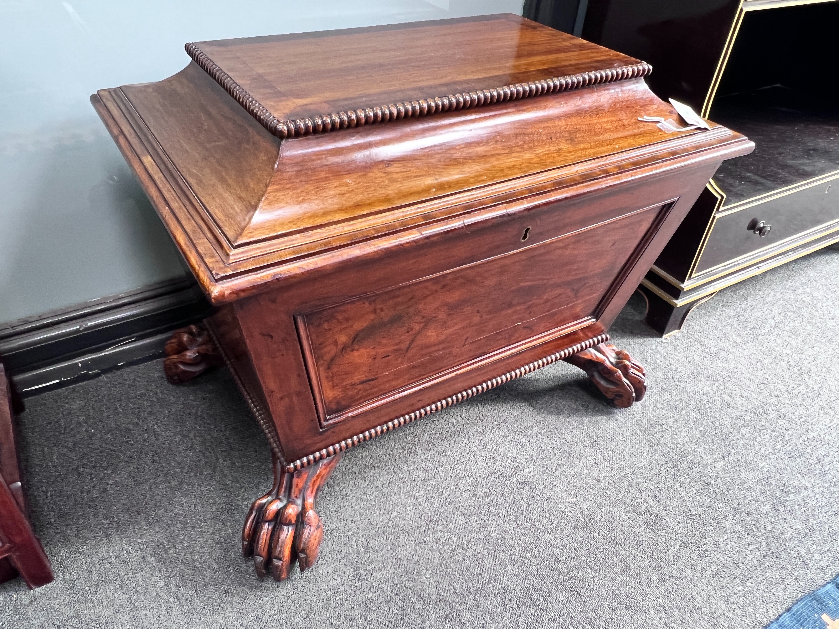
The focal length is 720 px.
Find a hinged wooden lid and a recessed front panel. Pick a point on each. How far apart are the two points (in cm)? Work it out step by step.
Hinged wooden lid: at (379, 171), depth ≈ 72.9 cm
Recessed front panel: at (462, 316), depth ≈ 88.7 cm
Difference in the image plane ≈ 17.4 cm
Depth difference = 88.7 - 72.9 = 15.8 cm
Total distance = √(difference in the image plane² + depth difference²) = √(17.4² + 15.8²) = 23.5 cm
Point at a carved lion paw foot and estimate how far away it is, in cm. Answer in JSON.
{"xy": [287, 520], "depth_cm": 90.5}
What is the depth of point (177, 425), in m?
1.111
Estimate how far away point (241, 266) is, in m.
0.636
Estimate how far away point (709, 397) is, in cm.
120.6
